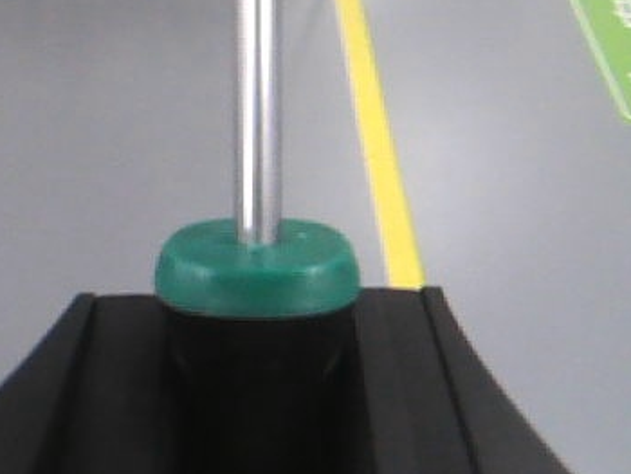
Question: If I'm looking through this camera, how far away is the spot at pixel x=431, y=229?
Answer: Somewhere near 1521 mm.

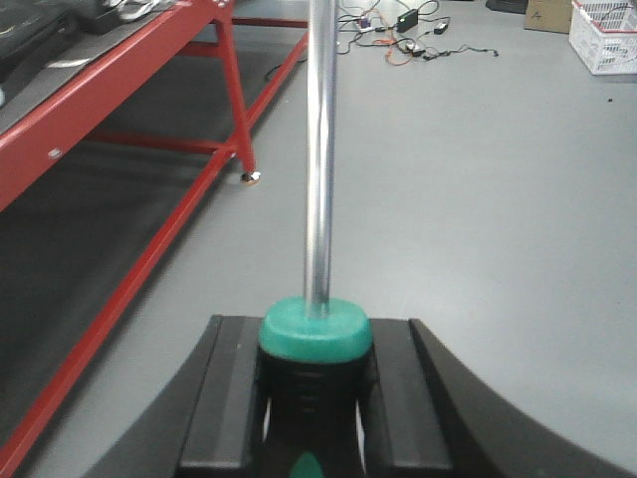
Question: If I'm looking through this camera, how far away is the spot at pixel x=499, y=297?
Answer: Somewhere near 1528 mm.

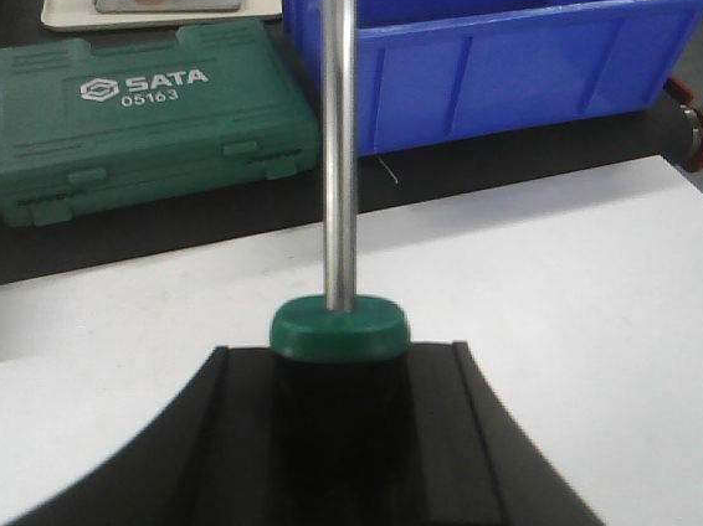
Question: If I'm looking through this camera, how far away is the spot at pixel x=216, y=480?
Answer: Somewhere near 79 mm.

